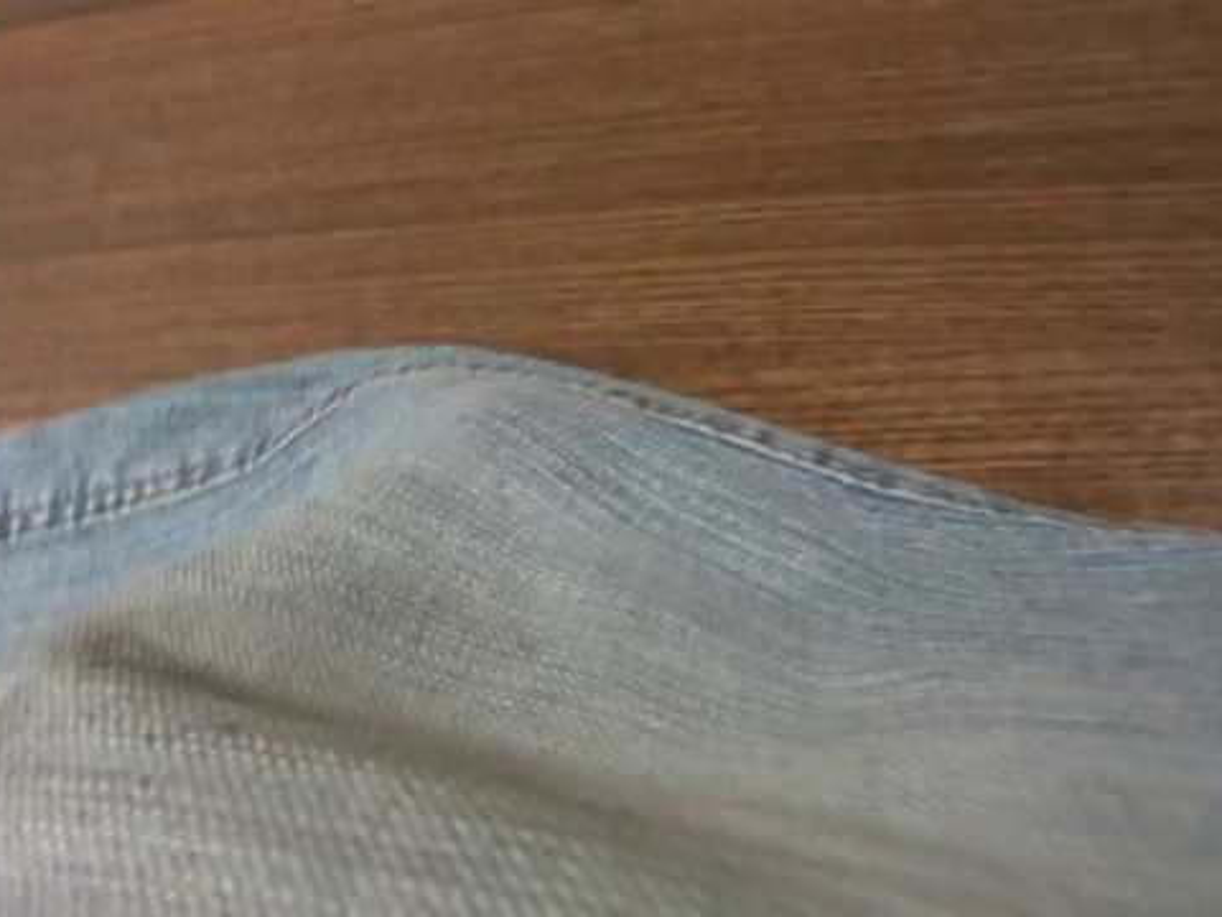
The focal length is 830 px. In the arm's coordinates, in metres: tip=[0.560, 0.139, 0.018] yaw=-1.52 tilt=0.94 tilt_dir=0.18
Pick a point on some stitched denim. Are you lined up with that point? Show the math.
Stitched denim: at (431, 627)
Spot straight below the gripper: (553, 782)
Error right in the image ≈ -0.019 m
Error up in the image ≈ 0.022 m
Image right, in the arm's axes = (cos(yaw), sin(yaw)) = (cos(-1.52), sin(-1.52)) = (0.051, -0.999)
Image up, in the arm's axes = (-sin(yaw), cos(yaw)) = (0.999, 0.051)
Move = error right × image right + error up × image up = -0.019 × (0.051, -0.999) + 0.022 × (0.999, 0.051) = (0.021, 0.020) m
New position = tip + move = (0.560, 0.139) + (0.021, 0.020) = (0.581, 0.159) m
Distance to move = √(0.021² + 0.020²) = 0.029 m
Lined up (within 0.02 m)? 0.029 ≥ 0.02, so no
